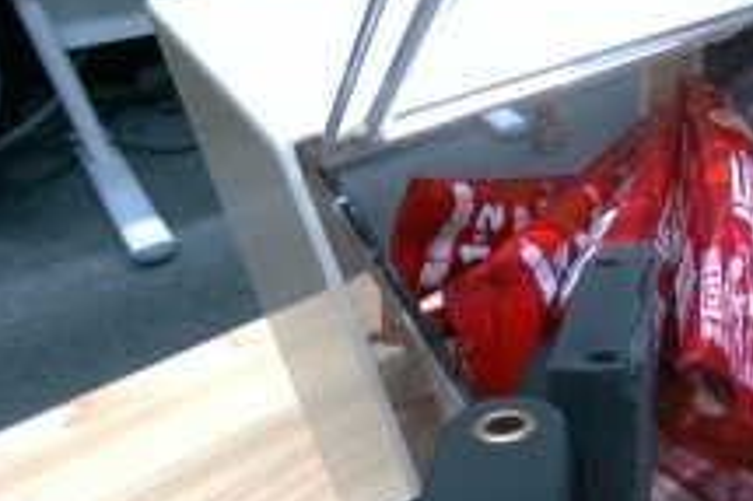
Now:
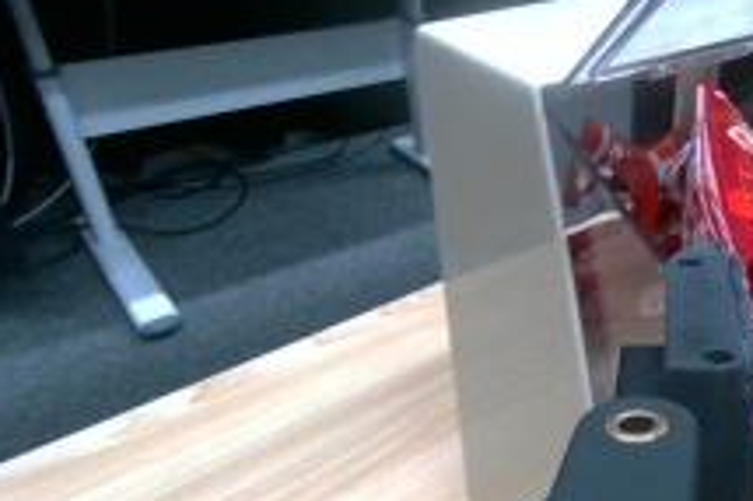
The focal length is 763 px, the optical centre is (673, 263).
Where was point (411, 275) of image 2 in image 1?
hidden
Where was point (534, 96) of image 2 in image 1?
[283, 157]
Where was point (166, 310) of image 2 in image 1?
[161, 235]
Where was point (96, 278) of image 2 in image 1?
[91, 199]
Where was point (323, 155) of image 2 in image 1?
hidden
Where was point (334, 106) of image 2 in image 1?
hidden
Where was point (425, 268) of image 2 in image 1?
hidden
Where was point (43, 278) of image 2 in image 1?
[38, 198]
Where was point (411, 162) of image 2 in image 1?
hidden
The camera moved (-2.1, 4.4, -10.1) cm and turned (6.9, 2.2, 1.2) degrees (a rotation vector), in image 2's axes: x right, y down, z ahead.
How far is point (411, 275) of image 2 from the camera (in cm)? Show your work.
In image 1: hidden, so can't triangulate
Depth by eye: about 163.3 cm
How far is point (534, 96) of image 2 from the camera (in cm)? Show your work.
In image 1: (283, 157)
Lens distortion: small
With the camera's turn undone = (283, 157) rotated by (-6.9, -2.2, -1.2) degrees = (248, 257)
Shift in x = 248 - 534 = -286 px
Pixels from centre = 248 - 673 = -425 px
Depth = (focal length * move right - pixels from centre * move ahead) / shift = (763 * (-2.1) - (-425) * (-10.1)) / (-286) = (-1602.3 - 4292.5) / (-286) = -5894.8 / (-286) = 20.6 cm
